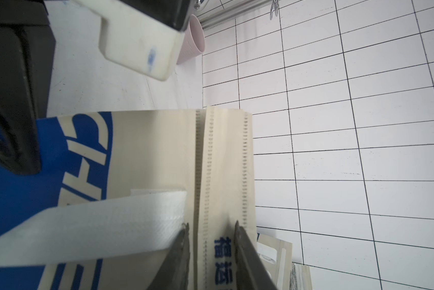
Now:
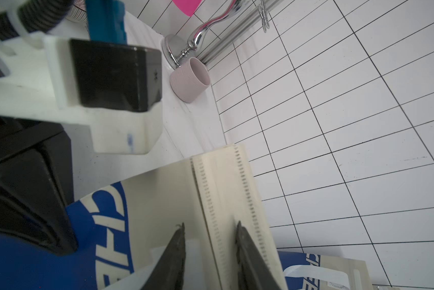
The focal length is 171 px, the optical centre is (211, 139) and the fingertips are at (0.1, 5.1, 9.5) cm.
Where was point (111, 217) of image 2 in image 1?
[90, 147]
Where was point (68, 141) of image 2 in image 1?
[52, 42]
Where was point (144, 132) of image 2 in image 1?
[170, 54]
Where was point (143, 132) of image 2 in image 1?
[169, 54]
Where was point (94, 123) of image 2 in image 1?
[116, 20]
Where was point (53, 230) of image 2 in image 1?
[15, 141]
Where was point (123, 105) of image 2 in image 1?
[156, 12]
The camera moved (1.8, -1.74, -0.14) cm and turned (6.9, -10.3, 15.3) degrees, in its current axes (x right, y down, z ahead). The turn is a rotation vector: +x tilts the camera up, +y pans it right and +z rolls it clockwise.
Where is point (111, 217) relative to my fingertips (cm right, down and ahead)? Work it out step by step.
In image 1: (90, 147)
Lens distortion: small, but non-square pixels can throw off triangulation
Estimated depth ≈ 11.6 cm
Right of the camera ≈ -6.8 cm
Down from the camera ≈ 4.9 cm
From the fingertips = (right, down, depth) − fingertips = (-6.8, 4.9, 11.6) − (0.1, 5.1, 9.5) = (-6.9, -0.2, 2.1) cm
If I closed now, would that point be between the fingertips? no
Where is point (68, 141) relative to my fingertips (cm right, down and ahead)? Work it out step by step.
In image 1: (52, 42)
Lens distortion: small, but non-square pixels can throw off triangulation
Estimated depth ≈ 12.7 cm
Right of the camera = (x − centre x) × depth / focal length = (68 − 211) × 12.7 / 171 = -10.6 cm
Down from the camera = (y − centre y) × depth / focal length = (141 − 139) × 12.7 / 171 = 0.1 cm
From the fingertips = (right, down, depth) − fingertips = (-10.6, 0.1, 12.7) − (0.1, 5.1, 9.5) = (-10.7, -5.0, 3.2) cm
If I closed now, would that point be between the fingertips? no
